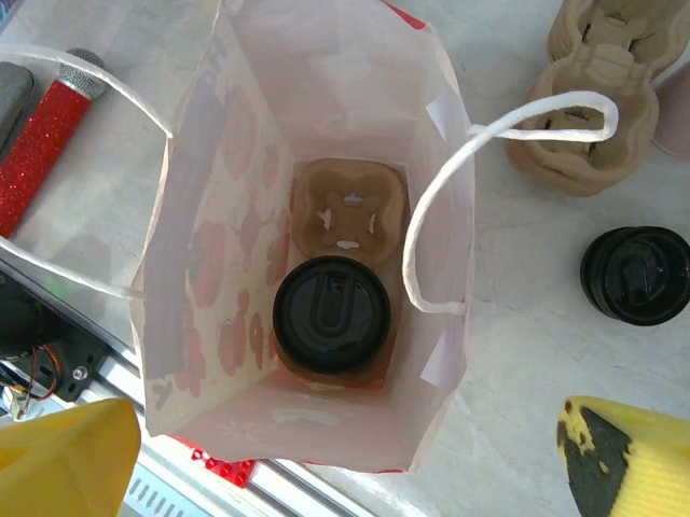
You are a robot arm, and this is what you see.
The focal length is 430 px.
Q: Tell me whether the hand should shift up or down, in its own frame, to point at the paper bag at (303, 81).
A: up
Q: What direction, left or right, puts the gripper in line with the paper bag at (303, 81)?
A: left
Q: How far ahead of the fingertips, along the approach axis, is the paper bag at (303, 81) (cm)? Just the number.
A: 23
